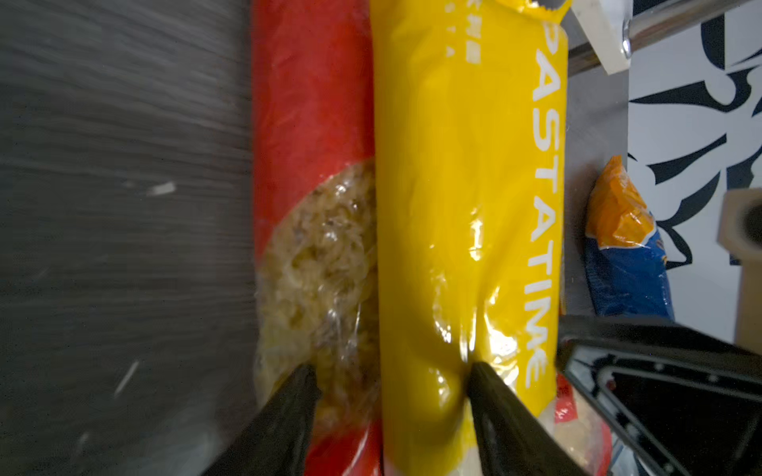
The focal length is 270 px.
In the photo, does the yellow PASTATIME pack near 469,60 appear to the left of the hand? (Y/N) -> N
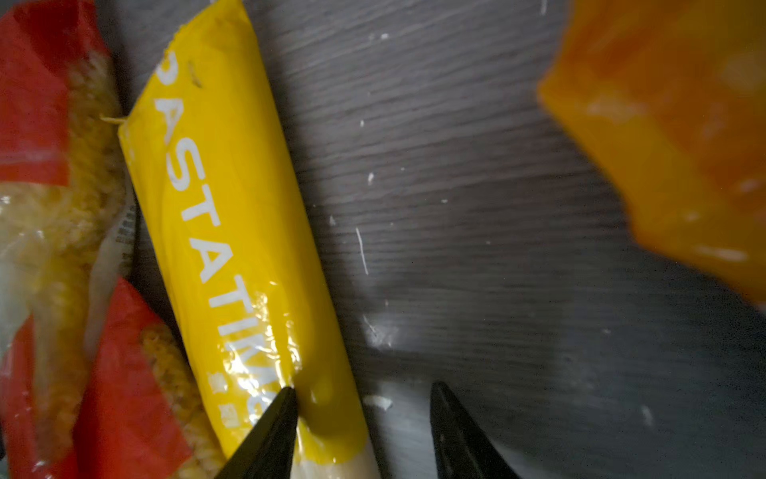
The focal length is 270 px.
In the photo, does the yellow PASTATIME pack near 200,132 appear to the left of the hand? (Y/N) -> Y
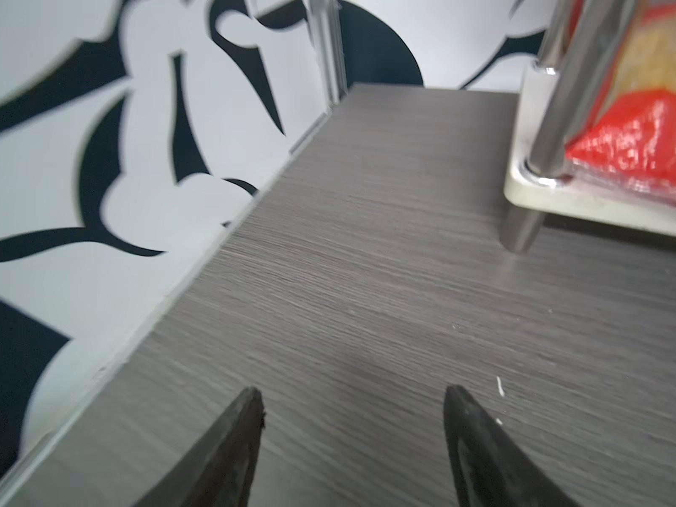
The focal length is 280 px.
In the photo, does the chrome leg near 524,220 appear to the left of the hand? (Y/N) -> N
